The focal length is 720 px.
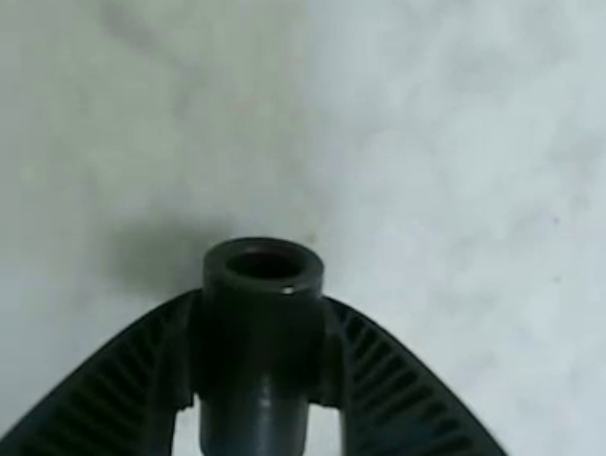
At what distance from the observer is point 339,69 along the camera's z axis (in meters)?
0.13

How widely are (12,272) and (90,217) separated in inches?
0.70

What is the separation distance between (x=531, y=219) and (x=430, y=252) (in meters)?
0.02

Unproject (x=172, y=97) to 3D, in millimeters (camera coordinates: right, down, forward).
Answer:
(-23, -23, 127)

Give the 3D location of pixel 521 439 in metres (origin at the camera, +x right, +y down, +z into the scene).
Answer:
(0.046, 0.045, 0.154)

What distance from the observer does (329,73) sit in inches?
5.07

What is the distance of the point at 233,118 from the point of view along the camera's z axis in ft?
0.42

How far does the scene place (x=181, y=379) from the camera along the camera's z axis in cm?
11.4

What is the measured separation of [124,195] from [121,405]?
0.147ft

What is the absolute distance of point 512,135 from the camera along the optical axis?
135 mm

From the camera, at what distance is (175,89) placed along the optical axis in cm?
12.7

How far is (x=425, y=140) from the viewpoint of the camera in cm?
13.4

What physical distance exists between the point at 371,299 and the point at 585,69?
0.191 feet

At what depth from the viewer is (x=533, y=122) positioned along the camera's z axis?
135 mm

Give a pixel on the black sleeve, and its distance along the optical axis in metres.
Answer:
[254, 413], 0.120 metres
